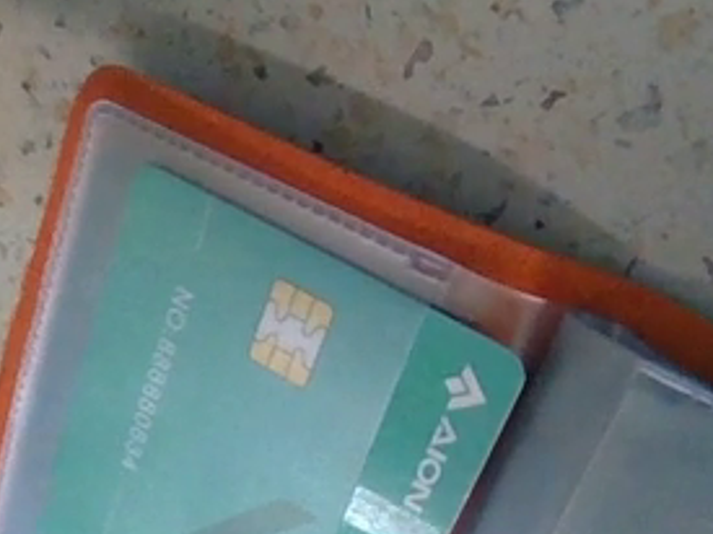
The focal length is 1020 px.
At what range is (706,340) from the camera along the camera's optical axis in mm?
109

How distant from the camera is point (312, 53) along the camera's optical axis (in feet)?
0.43

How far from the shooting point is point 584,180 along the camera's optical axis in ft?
0.38

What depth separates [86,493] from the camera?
0.451 feet

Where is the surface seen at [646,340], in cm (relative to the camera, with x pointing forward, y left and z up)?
(11.0, -3.1, -0.8)

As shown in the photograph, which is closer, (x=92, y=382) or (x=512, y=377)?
(x=512, y=377)

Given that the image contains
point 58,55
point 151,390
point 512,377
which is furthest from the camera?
point 58,55

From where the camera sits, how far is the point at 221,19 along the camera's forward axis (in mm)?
137

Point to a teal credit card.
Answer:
(250, 501)

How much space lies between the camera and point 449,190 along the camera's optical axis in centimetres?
12.4

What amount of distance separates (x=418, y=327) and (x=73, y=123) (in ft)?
0.19

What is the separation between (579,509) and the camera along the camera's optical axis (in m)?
0.10

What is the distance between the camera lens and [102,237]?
0.425ft

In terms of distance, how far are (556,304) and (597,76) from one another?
0.084 ft

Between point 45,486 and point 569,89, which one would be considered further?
point 45,486

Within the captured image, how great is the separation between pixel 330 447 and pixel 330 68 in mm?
47

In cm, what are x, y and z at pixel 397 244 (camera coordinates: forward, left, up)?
(11.3, -0.4, 0.2)

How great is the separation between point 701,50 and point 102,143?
0.07 m
